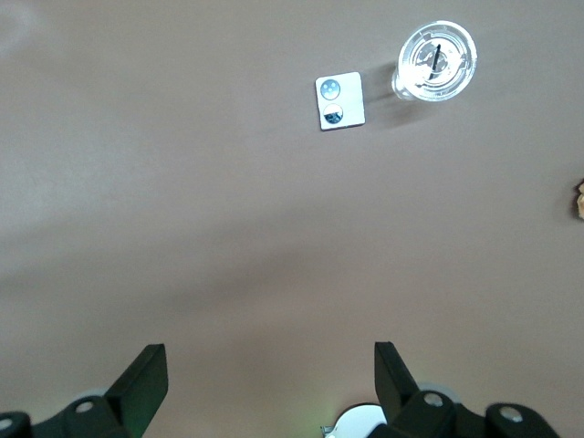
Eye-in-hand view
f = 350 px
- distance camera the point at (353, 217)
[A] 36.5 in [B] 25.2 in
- [B]
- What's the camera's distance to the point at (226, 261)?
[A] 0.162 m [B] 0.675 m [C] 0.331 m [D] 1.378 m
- [B]
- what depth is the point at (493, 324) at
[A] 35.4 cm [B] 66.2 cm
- [B]
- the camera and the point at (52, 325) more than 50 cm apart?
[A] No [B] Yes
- [B]
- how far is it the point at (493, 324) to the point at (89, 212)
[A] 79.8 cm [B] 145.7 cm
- [A]
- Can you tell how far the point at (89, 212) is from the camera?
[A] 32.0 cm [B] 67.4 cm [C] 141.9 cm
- [B]
